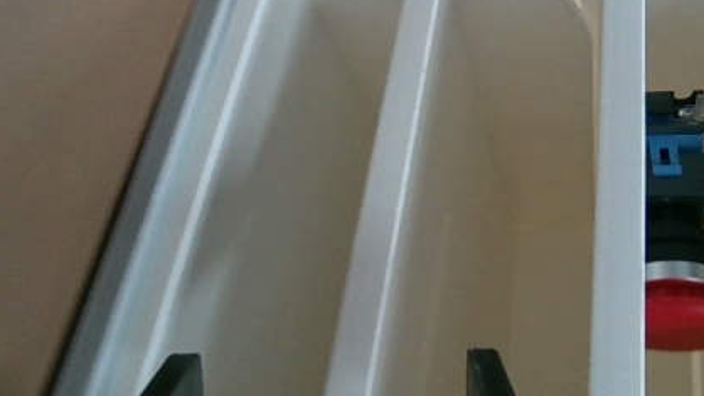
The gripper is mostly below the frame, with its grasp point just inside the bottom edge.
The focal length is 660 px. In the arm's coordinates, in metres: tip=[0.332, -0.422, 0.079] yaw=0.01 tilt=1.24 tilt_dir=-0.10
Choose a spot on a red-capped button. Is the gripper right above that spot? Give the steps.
Red-capped button: at (688, 319)
Spot straight below the gripper: (336, 380)
Offset right in the picture ≈ 0.045 m
Offset up in the picture ≈ 0.008 m
Picture right, in the arm's axes = (cos(yaw), sin(yaw)) = (cos(0.01), sin(0.01)) = (1.000, 0.010)
Picture up, in the arm's axes = (-sin(yaw), cos(yaw)) = (-0.010, 1.000)
Move = offset right * picture right + offset up * picture up = 0.045 * (1.000, 0.010) + 0.008 * (-0.010, 1.000) = (0.045, 0.008) m
Goal = tip + move = (0.332, -0.422) + (0.045, 0.008) = (0.377, -0.414) m
Distance to move = sqrt(0.045^2 + 0.008^2) = 0.046 m
Lined up (within 0.02 m)? 0.046 >= 0.02, so no
